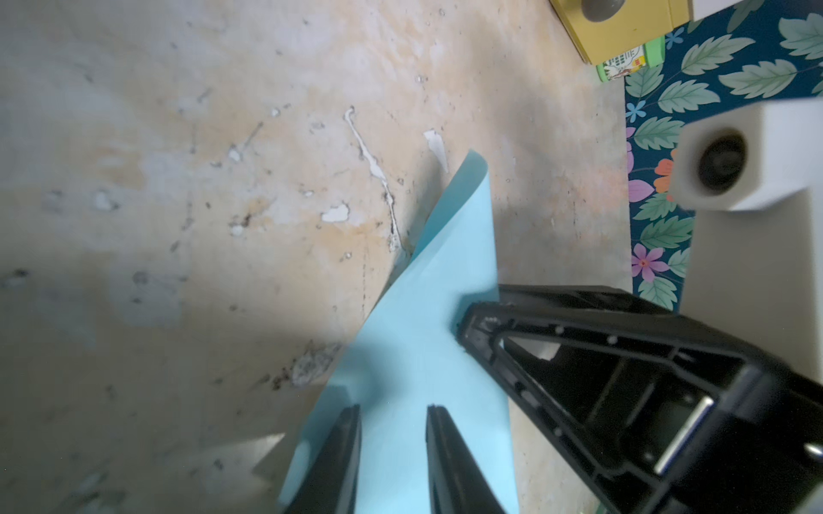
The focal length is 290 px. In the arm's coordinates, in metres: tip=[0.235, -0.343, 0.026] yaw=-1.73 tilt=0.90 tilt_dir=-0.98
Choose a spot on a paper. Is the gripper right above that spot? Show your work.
Paper: pixel (404, 368)
Going straight down, the gripper lands at: (380, 411)
Offset right in the image ~ 0.010 m
Offset up in the image ~ 0.013 m
Image right, in the arm's axes = (cos(yaw), sin(yaw)) = (cos(-1.73), sin(-1.73)) = (-0.159, -0.987)
Image up, in the arm's axes = (-sin(yaw), cos(yaw)) = (0.987, -0.159)
Move = offset right * image right + offset up * image up = 0.010 * (-0.159, -0.987) + 0.013 * (0.987, -0.159) = (0.011, -0.012) m
Goal = tip + move = (0.235, -0.343) + (0.011, -0.012) = (0.246, -0.355) m
Length of the move = sqrt(0.011**2 + (-0.012)**2) = 0.016 m
Lined up (within 0.02 m)? 0.016 < 0.02, so yes
